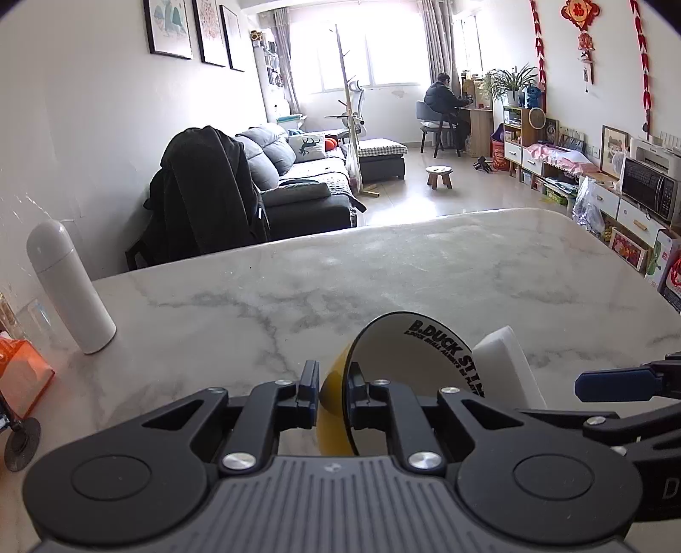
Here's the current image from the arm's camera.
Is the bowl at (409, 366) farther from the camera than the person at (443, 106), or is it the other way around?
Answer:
The person.
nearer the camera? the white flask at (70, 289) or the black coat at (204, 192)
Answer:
The white flask.
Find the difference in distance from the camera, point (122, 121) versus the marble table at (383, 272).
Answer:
53.1 cm.
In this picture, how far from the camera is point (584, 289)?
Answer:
29.2 cm.
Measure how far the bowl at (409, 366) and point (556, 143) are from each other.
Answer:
326.4 cm.
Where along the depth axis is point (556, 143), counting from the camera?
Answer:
220.6 cm.
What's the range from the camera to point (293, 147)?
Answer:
284.6 cm.
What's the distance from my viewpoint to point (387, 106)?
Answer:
395.8 cm.
